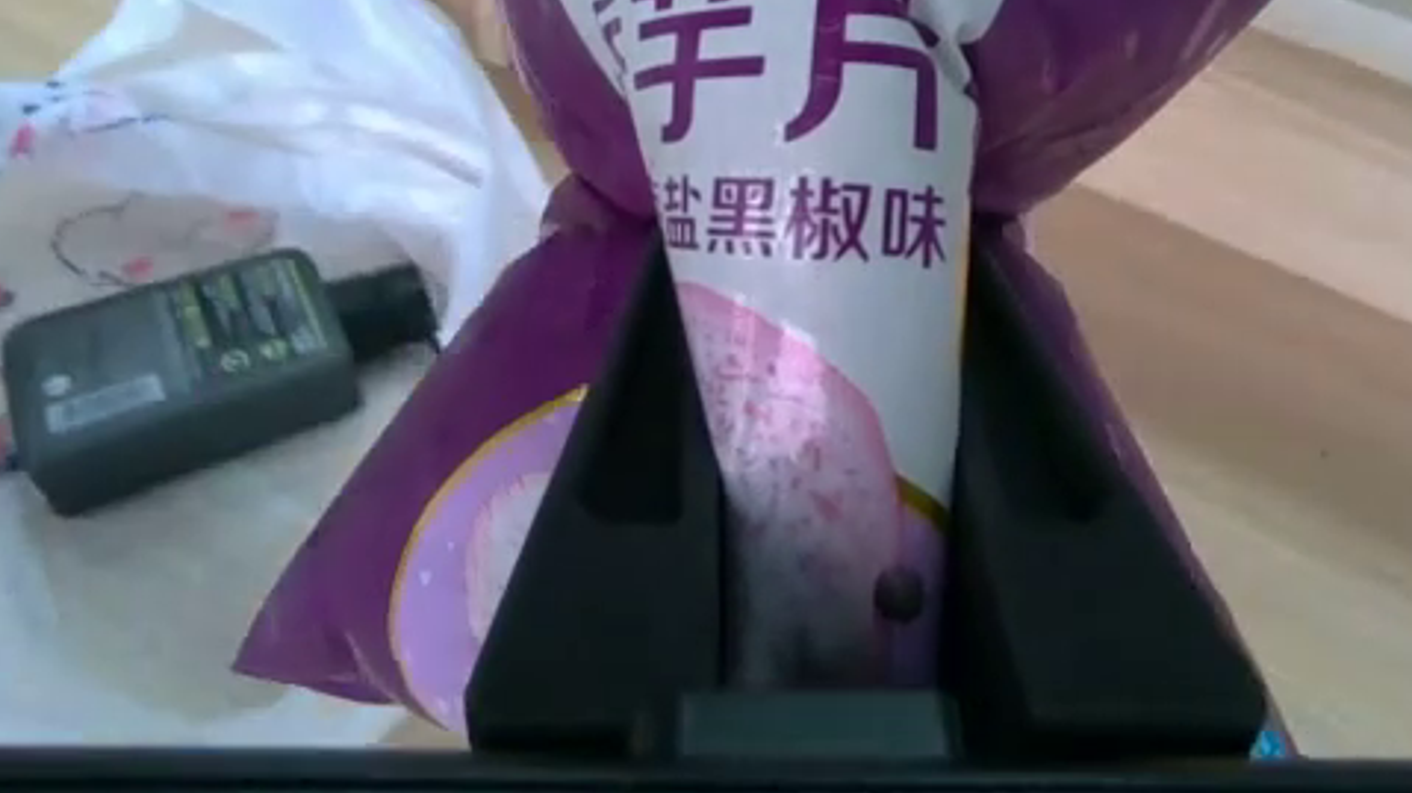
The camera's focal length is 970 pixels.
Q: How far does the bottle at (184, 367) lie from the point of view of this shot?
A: 31.4 centimetres
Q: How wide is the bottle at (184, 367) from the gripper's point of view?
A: 6.5 centimetres
